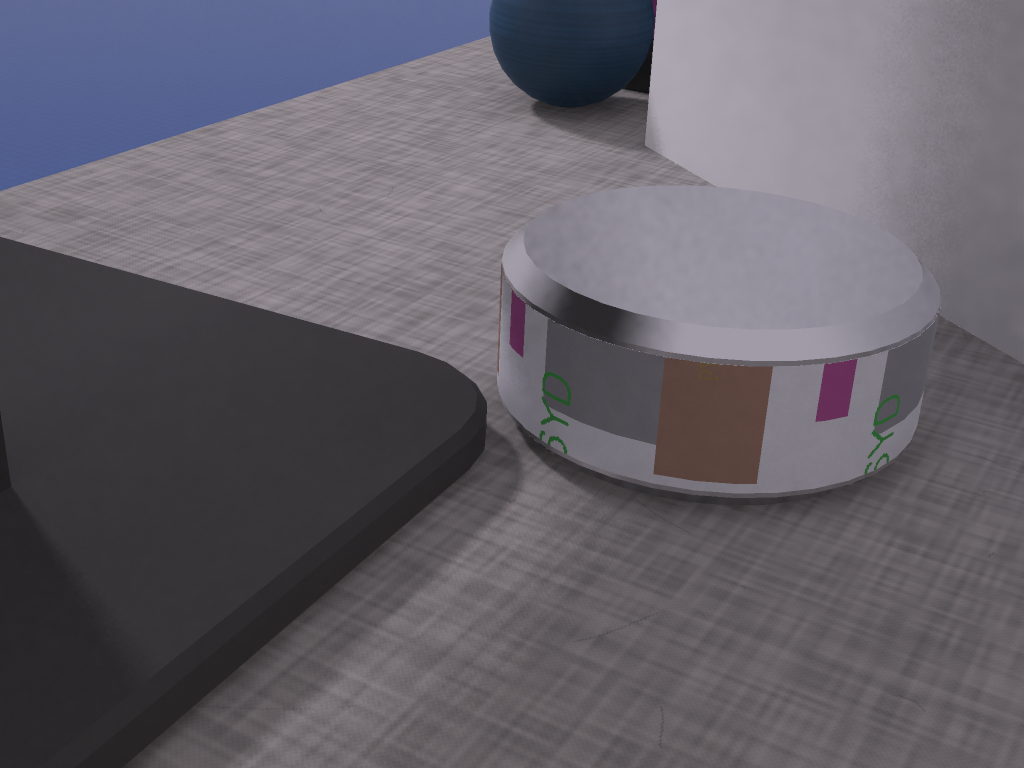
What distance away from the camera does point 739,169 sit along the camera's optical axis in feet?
1.306

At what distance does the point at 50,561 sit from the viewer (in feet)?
0.670

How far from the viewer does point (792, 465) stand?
0.783 feet

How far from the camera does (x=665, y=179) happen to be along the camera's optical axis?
0.415 metres

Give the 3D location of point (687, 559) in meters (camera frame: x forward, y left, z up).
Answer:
(0.229, -0.030, -0.030)

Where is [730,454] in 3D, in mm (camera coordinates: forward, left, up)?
(236, -38, -12)

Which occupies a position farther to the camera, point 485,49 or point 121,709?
point 485,49

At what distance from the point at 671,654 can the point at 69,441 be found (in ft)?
0.363

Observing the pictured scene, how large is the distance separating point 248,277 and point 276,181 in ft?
0.244

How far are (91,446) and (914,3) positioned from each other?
0.214 m

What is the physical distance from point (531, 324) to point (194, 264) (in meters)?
0.124

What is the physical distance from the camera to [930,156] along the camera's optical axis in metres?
0.323

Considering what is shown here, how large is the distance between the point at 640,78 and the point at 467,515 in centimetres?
30.5

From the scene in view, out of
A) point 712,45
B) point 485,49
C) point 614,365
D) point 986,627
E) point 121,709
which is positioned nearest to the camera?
point 121,709

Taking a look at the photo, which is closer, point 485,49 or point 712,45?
point 712,45

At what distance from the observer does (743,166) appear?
396 mm

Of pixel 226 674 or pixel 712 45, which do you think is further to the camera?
pixel 712 45

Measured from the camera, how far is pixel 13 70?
392.2 cm

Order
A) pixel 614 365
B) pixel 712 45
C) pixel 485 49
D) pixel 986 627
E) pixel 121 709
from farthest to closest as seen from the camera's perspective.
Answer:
pixel 485 49, pixel 712 45, pixel 614 365, pixel 986 627, pixel 121 709

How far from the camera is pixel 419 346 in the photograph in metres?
0.301

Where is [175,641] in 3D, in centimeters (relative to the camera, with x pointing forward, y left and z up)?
(18.8, 4.7, -3.6)

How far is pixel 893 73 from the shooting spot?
0.330 meters

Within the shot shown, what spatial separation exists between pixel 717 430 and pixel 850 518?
3.1 centimetres
